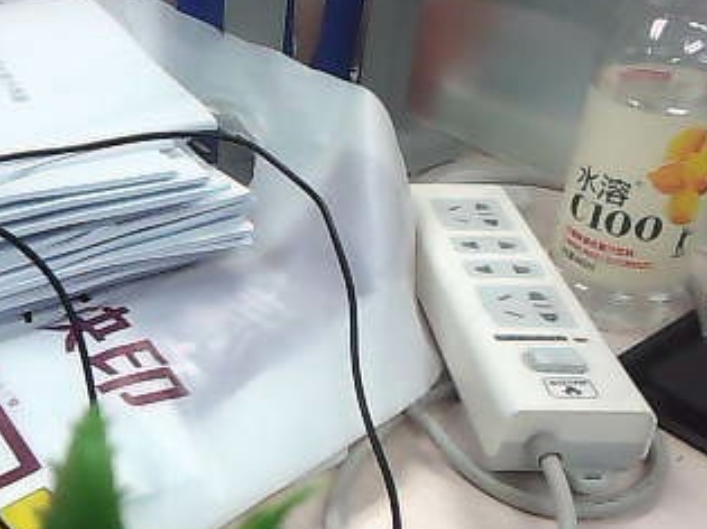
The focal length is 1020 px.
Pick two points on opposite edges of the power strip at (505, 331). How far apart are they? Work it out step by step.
Physical size ≈ 6.1 cm
Endpoints: (443, 355), (577, 304)
Apparent size = √((577 − 443)² + (355 − 304)²) = 143 px
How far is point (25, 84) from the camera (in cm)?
48.8
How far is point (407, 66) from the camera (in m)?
0.641
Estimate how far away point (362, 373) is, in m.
0.389
